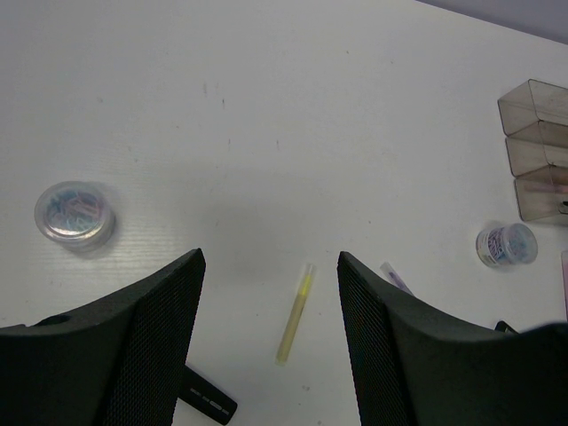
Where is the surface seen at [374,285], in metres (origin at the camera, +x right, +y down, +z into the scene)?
(0.027, 0.021, 0.103)

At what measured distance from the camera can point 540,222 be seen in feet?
1.928

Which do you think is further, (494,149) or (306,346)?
(494,149)

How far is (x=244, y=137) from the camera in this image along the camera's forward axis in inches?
17.38

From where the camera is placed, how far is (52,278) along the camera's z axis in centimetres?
33.6

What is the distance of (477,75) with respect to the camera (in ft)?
2.057

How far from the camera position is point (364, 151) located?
19.66 inches

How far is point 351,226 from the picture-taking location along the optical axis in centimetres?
46.1

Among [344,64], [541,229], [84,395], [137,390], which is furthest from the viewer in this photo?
[541,229]

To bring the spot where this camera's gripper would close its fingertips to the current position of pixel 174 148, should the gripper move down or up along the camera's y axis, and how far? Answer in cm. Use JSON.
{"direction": "up", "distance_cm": 9.6}

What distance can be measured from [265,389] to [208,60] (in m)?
0.406

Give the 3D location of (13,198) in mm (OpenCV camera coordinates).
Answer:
(-268, -17, 341)

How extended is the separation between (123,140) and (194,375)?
266 millimetres

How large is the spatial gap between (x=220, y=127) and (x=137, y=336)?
37.8 cm

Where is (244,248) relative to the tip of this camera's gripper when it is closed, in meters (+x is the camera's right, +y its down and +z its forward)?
(-0.039, 0.021, 0.257)

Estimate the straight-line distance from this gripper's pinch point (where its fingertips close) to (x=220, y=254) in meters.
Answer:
0.256

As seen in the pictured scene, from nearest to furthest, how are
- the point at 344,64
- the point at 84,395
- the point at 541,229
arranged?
the point at 84,395 → the point at 344,64 → the point at 541,229

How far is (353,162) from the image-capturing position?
0.488 m

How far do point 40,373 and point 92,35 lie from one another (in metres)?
0.468

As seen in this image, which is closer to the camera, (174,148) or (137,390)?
(137,390)

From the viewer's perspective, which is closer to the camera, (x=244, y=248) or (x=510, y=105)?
(x=244, y=248)

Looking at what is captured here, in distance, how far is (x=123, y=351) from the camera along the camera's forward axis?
78mm

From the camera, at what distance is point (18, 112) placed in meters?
0.362

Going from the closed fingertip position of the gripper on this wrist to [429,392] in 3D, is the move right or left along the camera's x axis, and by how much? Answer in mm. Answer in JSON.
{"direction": "right", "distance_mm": 31}

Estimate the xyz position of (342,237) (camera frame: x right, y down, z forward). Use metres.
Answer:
(0.077, 0.029, 0.453)

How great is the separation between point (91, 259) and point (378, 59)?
50.0cm

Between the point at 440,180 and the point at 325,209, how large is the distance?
209 mm
